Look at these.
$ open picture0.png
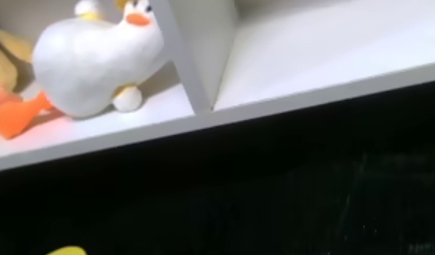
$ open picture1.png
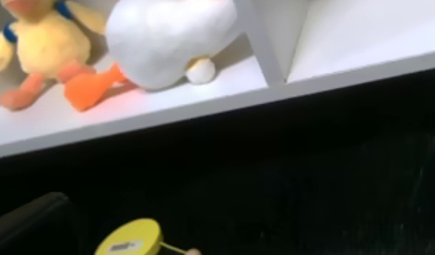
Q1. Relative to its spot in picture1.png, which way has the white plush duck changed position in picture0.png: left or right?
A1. Left

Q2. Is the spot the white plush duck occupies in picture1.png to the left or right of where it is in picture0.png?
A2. Right

